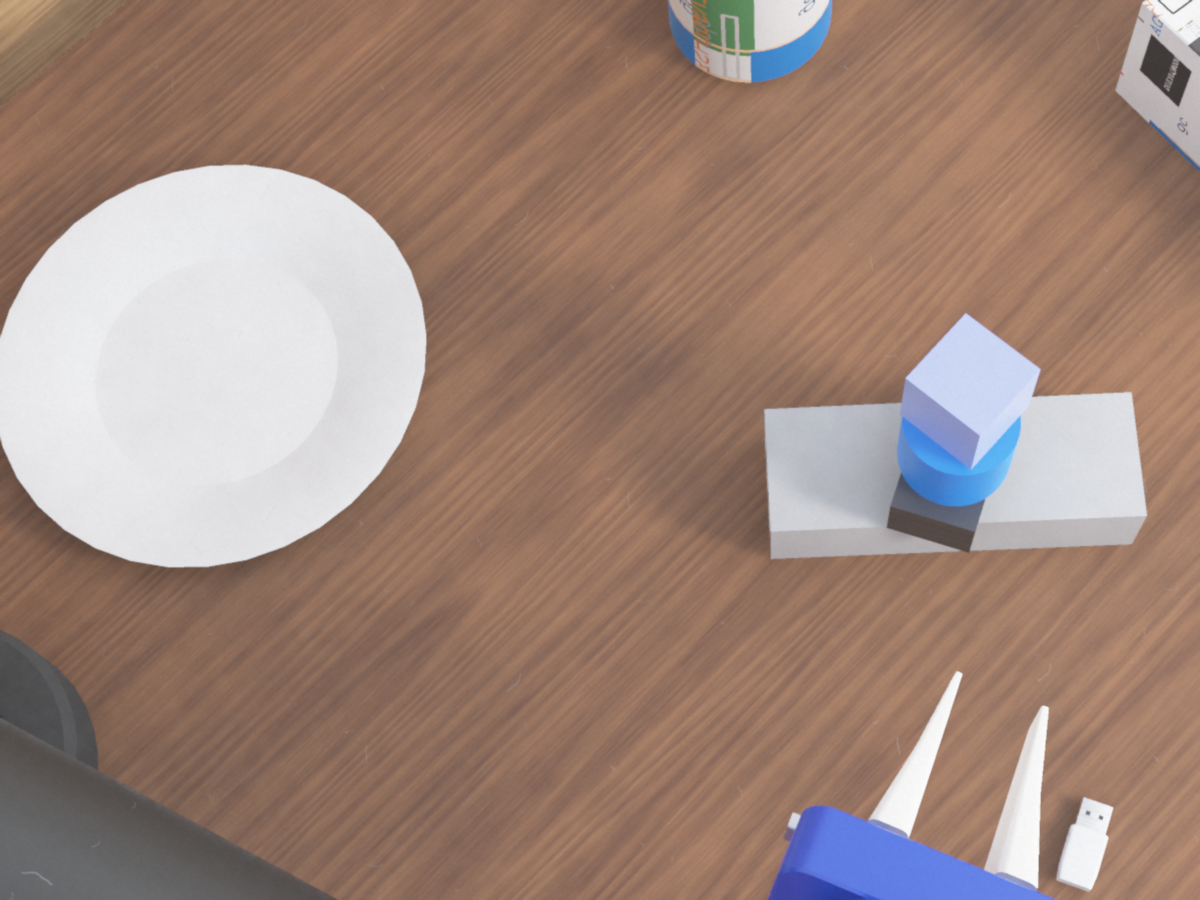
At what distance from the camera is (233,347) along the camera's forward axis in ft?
2.910

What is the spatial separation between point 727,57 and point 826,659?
28.2 centimetres

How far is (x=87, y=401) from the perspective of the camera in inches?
34.70

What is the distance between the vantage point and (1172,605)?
812 mm

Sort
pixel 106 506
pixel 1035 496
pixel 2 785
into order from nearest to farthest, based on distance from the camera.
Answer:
pixel 2 785 < pixel 1035 496 < pixel 106 506

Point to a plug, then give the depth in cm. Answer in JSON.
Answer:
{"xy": [1085, 845], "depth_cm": 77.2}

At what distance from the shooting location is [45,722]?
79.7cm

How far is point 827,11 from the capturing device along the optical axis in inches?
35.46

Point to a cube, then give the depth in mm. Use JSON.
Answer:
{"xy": [968, 391], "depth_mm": 713}

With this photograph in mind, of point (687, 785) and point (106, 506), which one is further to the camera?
point (106, 506)

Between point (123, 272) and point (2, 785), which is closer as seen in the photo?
point (2, 785)

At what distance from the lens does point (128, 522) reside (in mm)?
850

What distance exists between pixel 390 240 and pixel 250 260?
0.069 metres

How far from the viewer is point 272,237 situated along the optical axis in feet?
2.955

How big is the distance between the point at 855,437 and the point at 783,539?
0.052 m

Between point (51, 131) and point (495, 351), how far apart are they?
0.251m

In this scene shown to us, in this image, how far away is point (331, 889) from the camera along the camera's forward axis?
2.617ft

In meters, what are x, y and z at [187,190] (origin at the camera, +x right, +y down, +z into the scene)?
(-0.192, -0.120, 0.906)

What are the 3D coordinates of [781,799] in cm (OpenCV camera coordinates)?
(7.4, 14.2, 79.6)
